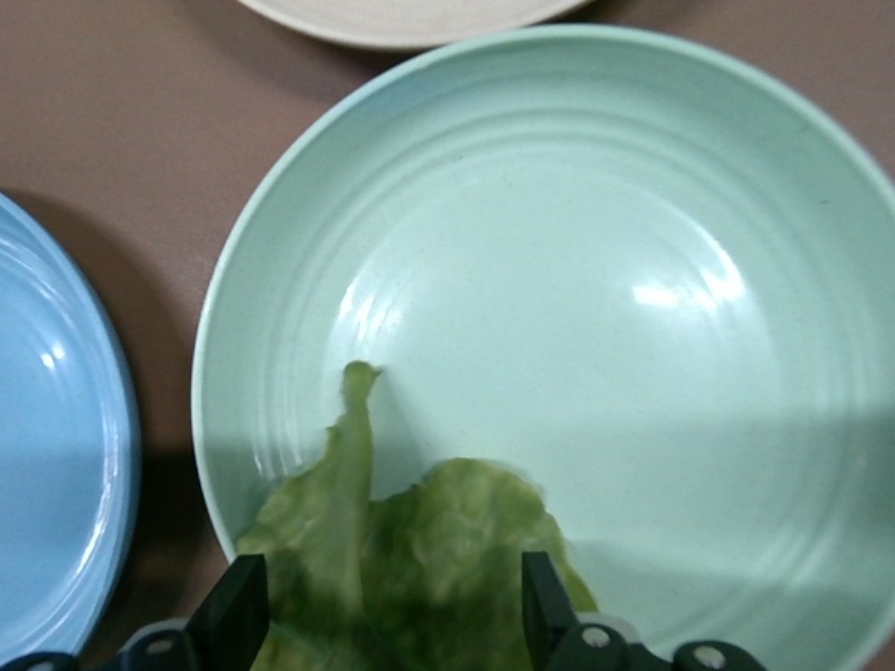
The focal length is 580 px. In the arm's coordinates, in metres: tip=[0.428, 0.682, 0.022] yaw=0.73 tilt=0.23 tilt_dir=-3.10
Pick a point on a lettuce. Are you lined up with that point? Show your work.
Lettuce: at (396, 591)
Going straight down, the gripper lands at: (394, 571)
Offset right in the picture ≈ 0.002 m
Offset up in the picture ≈ -0.002 m
Picture right, in the arm's axes = (cos(yaw), sin(yaw)) = (cos(0.73), sin(0.73)) = (0.745, 0.667)
Picture up, in the arm's axes = (-sin(yaw), cos(yaw)) = (-0.667, 0.745)
Move = offset right · picture right + offset up · picture up = 0.002 · (0.745, 0.667) + (-0.002) · (-0.667, 0.745) = (0.003, 0.000) m
Goal = tip + move = (0.428, 0.682) + (0.003, 0.000) = (0.431, 0.682) m
Distance to move = √(0.003² + 0.000²) = 0.003 m
Lined up (within 0.02 m)? 0.003 < 0.02, so yes
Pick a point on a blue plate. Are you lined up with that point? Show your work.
Blue plate: at (45, 447)
Going straight down, the gripper lands at: (394, 571)
Offset right in the picture ≈ -0.137 m
Offset up in the picture ≈ 0.031 m
Picture right, in the arm's axes = (cos(yaw), sin(yaw)) = (cos(0.73), sin(0.73)) = (0.745, 0.667)
Picture up, in the arm's axes = (-sin(yaw), cos(yaw)) = (-0.667, 0.745)
Move = offset right · picture right + offset up · picture up = -0.137 · (0.745, 0.667) + 0.031 · (-0.667, 0.745) = (-0.123, -0.068) m
Goal = tip + move = (0.428, 0.682) + (-0.123, -0.068) = (0.305, 0.614) m
Distance to move = √((-0.123)² + (-0.068)²) = 0.141 m
Lined up (within 0.02 m)? 0.141 ≥ 0.02, so no
